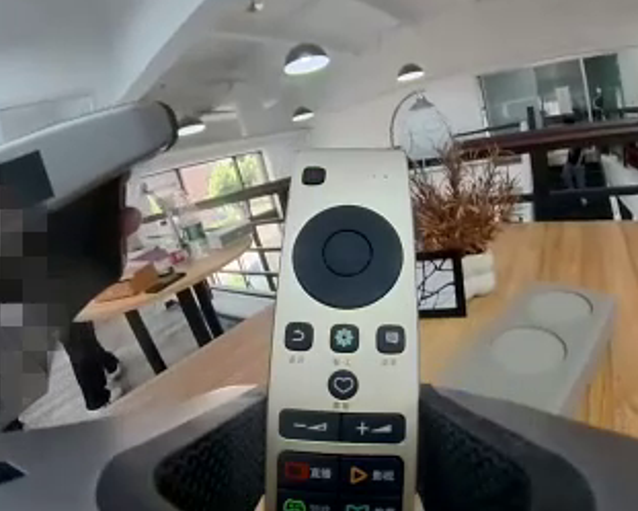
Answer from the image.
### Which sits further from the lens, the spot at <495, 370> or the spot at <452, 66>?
spot at <452, 66>

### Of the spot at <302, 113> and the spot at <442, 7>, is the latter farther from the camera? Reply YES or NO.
NO

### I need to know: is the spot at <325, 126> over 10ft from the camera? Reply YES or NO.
YES

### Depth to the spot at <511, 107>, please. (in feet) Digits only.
16.7

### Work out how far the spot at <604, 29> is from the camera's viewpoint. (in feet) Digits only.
10.8

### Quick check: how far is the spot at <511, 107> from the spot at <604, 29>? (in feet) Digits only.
7.5

